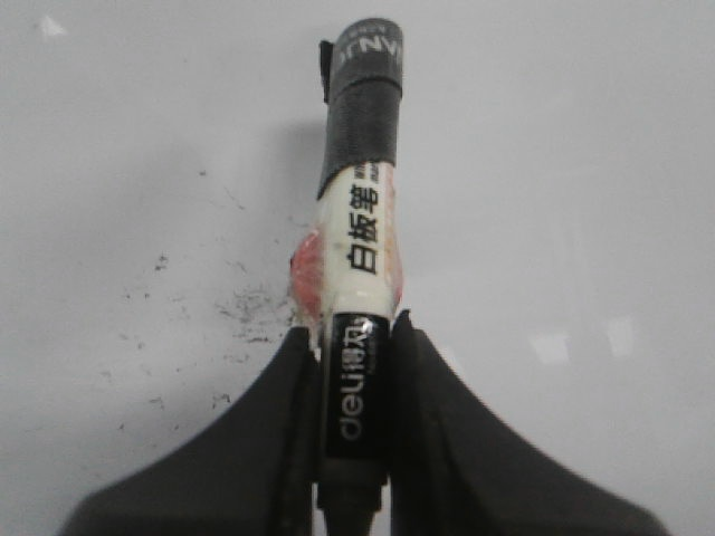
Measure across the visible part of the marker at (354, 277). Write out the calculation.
True size ≈ 2.6 cm
Edges: (292, 277), (400, 277)
Size in the image = 400 - 292 = 108 px
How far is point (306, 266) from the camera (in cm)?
13.0
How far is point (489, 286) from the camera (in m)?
0.231
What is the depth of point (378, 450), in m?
0.104
